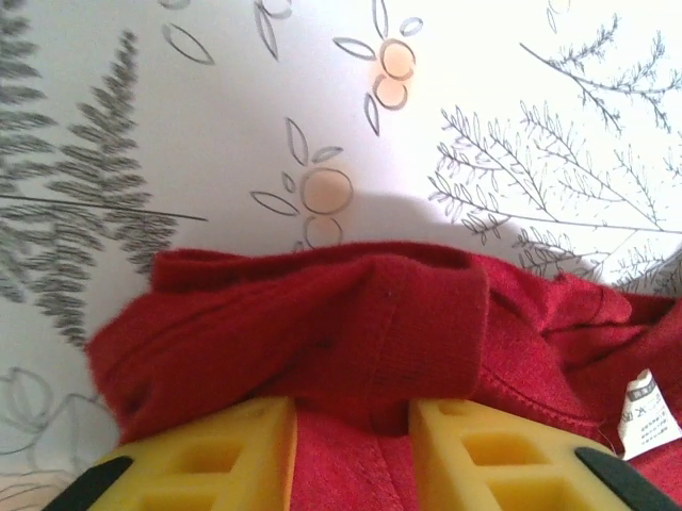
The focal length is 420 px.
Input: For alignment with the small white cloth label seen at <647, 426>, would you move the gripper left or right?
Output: right
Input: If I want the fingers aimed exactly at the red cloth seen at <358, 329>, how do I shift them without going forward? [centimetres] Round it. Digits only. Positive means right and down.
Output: 0, -2
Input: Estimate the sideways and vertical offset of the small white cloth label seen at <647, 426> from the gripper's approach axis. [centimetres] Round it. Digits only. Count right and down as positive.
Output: 8, 2
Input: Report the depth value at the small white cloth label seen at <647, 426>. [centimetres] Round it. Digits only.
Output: 11
